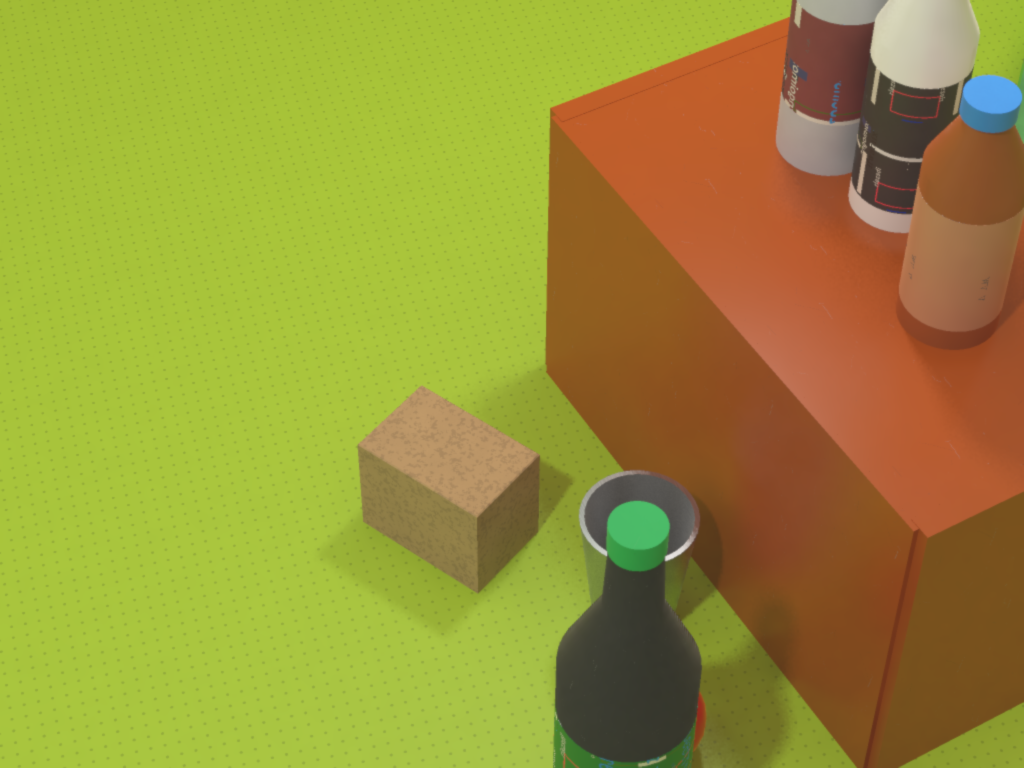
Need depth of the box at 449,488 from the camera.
1.41 metres
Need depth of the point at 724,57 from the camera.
1.44 metres
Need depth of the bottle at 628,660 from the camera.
1.15 metres
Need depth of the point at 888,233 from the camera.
1.34 metres
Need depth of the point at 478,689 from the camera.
1.40 metres
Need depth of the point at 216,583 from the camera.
1.46 metres
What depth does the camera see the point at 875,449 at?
1.23 metres
